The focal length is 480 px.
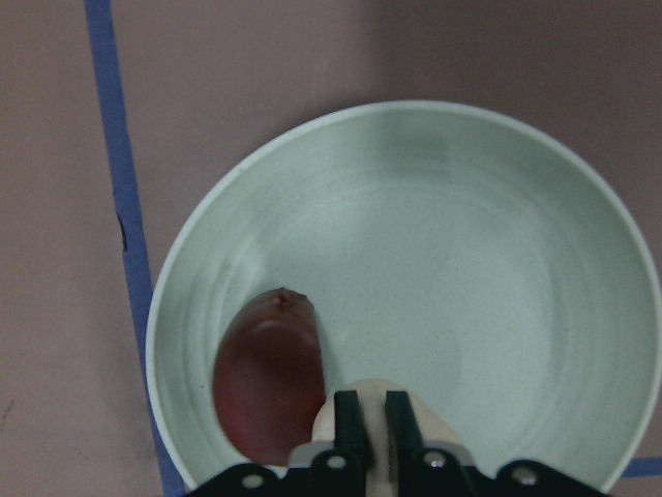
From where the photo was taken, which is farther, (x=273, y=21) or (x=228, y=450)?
(x=228, y=450)

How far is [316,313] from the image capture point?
20.2 centimetres

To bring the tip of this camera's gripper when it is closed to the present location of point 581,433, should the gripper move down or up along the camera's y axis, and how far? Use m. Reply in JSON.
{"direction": "down", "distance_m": 0.021}

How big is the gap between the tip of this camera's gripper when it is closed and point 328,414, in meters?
0.018

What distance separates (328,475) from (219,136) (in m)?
0.134

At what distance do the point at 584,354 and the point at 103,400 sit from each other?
0.210 metres

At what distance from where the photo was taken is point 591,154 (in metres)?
0.195

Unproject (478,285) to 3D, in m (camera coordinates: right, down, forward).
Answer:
(0.060, 0.016, 0.201)

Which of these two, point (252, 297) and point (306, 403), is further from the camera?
point (252, 297)

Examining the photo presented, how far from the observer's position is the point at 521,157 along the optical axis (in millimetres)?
177

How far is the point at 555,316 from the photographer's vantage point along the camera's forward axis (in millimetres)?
203

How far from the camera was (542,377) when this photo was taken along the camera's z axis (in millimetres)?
209

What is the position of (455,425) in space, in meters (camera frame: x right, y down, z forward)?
(0.053, 0.079, 0.213)

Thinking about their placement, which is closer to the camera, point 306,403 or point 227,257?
point 306,403

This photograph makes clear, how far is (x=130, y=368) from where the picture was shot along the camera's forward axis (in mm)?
209

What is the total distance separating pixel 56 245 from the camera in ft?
0.652

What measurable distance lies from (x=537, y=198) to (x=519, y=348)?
0.065 m

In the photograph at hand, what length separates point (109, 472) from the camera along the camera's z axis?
219 mm

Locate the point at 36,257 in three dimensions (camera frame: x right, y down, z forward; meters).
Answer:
(-0.125, 0.004, 0.200)

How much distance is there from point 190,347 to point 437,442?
112mm

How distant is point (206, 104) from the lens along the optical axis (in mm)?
189

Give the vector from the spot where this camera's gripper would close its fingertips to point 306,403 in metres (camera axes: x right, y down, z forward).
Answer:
(-0.022, -0.003, 0.009)

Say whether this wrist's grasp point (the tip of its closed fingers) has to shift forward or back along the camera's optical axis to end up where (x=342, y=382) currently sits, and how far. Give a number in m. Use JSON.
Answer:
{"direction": "forward", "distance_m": 0.048}

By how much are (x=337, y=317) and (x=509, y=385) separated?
0.082 meters

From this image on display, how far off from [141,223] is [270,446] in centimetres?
10.3
